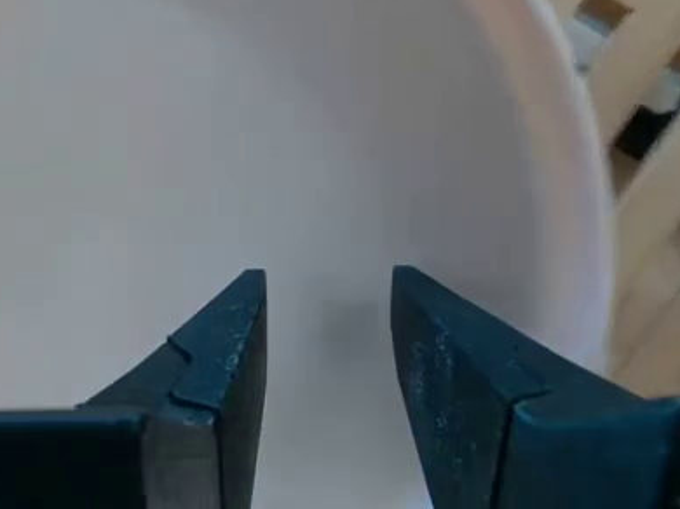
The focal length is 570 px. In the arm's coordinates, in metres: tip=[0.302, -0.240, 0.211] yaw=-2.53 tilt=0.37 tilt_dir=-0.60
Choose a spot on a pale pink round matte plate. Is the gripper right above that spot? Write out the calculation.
Pale pink round matte plate: at (145, 88)
Spot straight below the gripper: (336, 275)
Gap right in the picture ≈ -0.046 m
Gap up in the picture ≈ 0.044 m
Picture right, in the arm's axes = (cos(yaw), sin(yaw)) = (cos(-2.53), sin(-2.53)) = (-0.819, -0.574)
Picture up, in the arm's axes = (-sin(yaw), cos(yaw)) = (0.574, -0.819)
Move = gap right · picture right + gap up · picture up = -0.046 · (-0.819, -0.574) + 0.044 · (0.574, -0.819) = (0.063, -0.010) m
Target = tip + move = (0.302, -0.240) + (0.063, -0.010) = (0.365, -0.250) m
Length of the move = √(0.063² + (-0.010)²) = 0.064 m
Lined up (within 0.02 m)? 0.064 ≥ 0.02, so no
